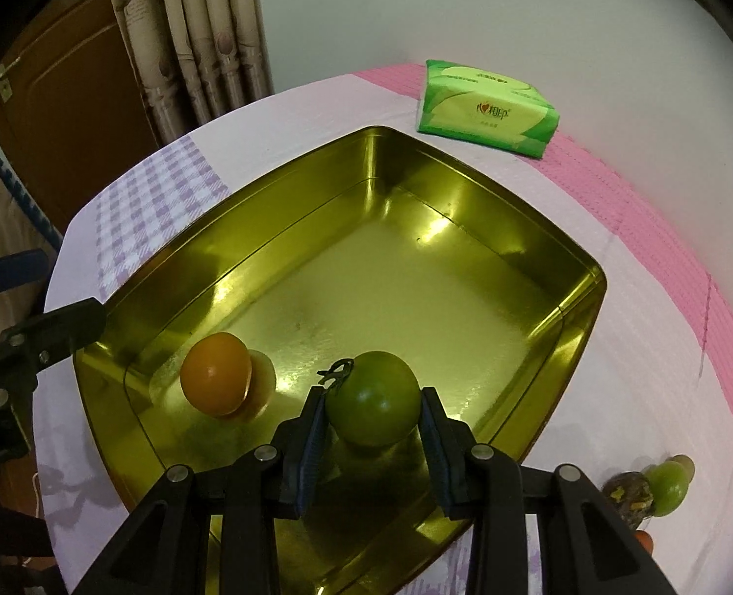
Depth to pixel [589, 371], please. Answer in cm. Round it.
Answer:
roughly 14 centimetres
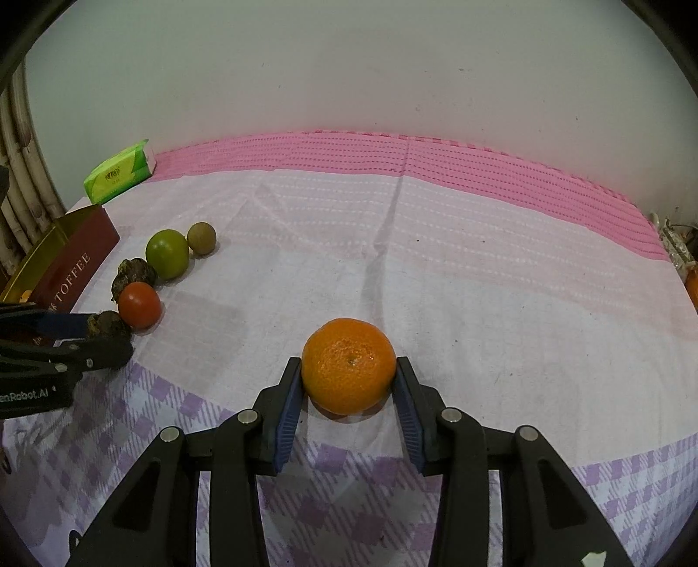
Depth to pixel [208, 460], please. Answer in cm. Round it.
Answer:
roughly 6 centimetres
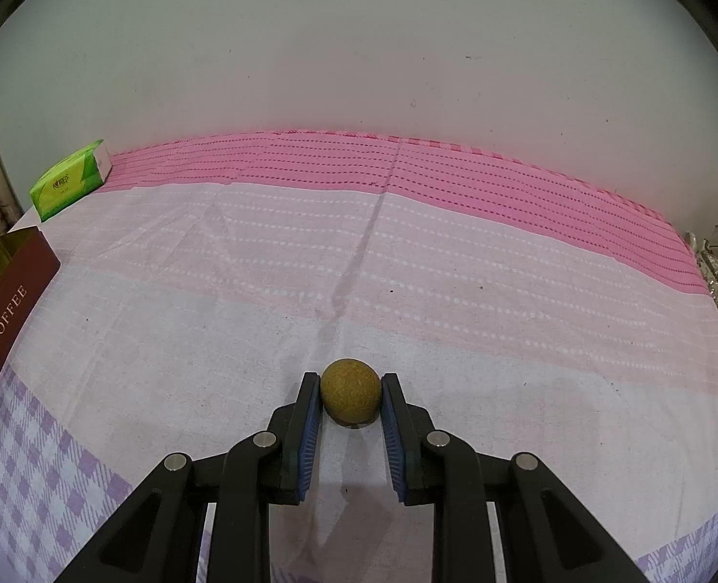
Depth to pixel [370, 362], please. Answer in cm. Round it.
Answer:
roughly 13 centimetres
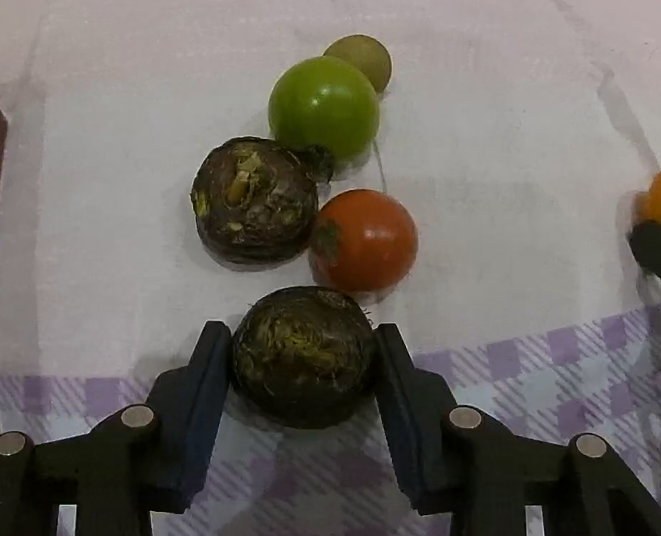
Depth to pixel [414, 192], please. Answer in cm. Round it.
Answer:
roughly 15 centimetres
